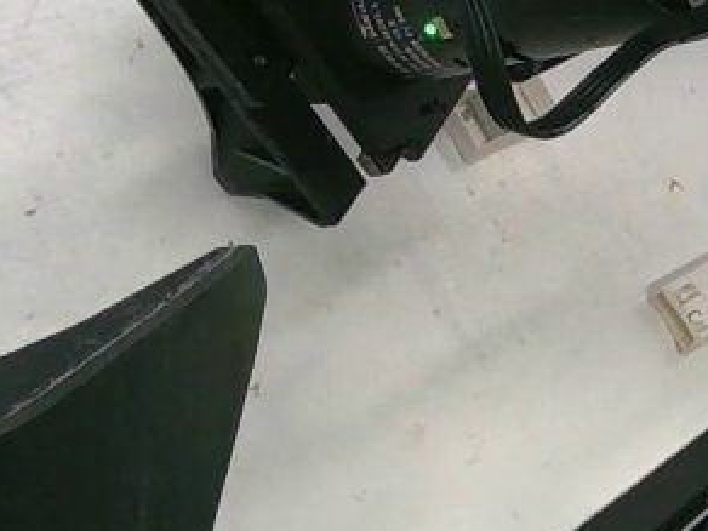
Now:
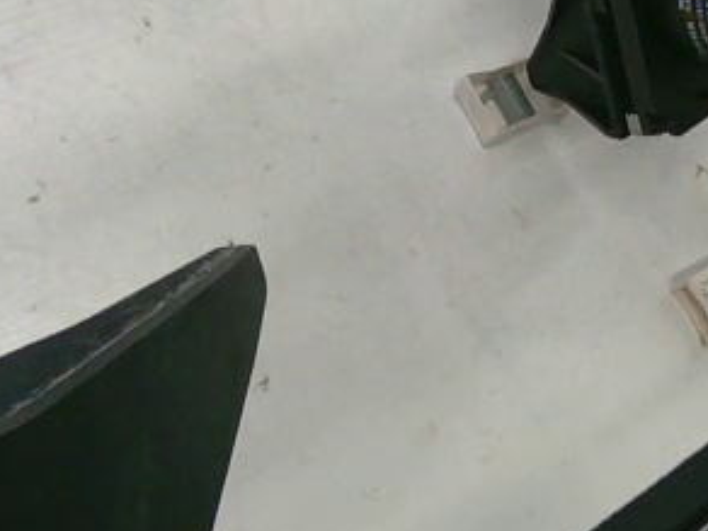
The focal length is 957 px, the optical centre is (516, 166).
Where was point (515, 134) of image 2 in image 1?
[494, 150]
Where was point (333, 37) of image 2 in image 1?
hidden
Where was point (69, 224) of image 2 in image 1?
[65, 235]
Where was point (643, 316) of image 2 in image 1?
[621, 323]
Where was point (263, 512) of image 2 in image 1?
[255, 513]
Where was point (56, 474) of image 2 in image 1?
on the gripper
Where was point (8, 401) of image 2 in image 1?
on the gripper
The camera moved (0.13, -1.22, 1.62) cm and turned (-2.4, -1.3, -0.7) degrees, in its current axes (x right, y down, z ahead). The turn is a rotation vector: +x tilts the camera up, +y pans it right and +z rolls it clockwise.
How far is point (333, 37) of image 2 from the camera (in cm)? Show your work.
In image 1: hidden, so can't triangulate
Estimated depth ≈ 41.8 cm
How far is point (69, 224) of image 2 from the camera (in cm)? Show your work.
In image 1: (65, 235)
Lens distortion: small
With the camera's turn undone = (65, 235) rotated by (2.4, 1.3, 0.7) degrees = (92, 189)
Disparity in y = 189 − 224 = -35 px
Pixels from centre = 189 − 166 = 23 px
Depth = (focal length × move down − pixels from centre × move ahead) / disparity = (957 × (-1.22) − 23 × 1.62) / (-35) = (-1167.54 − 37.26) / (-35) = -1204.8 / (-35) = 34.4 cm
